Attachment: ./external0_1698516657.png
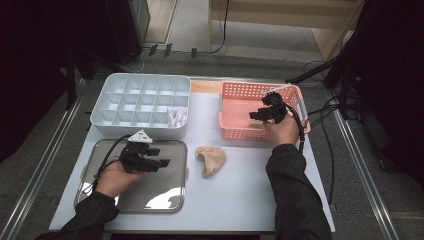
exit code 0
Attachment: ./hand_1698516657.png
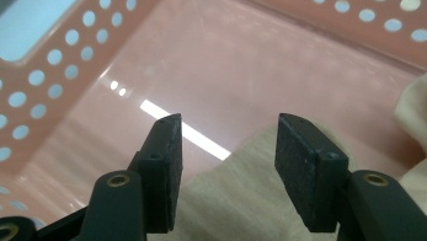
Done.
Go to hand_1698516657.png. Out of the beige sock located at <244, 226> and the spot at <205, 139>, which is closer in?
The beige sock located at <244, 226>
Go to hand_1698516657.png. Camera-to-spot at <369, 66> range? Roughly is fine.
0.17 m
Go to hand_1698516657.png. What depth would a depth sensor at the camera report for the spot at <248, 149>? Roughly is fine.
0.16 m
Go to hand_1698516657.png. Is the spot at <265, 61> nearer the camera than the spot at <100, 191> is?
No
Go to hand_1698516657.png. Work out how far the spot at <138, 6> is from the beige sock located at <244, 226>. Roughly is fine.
0.16 m
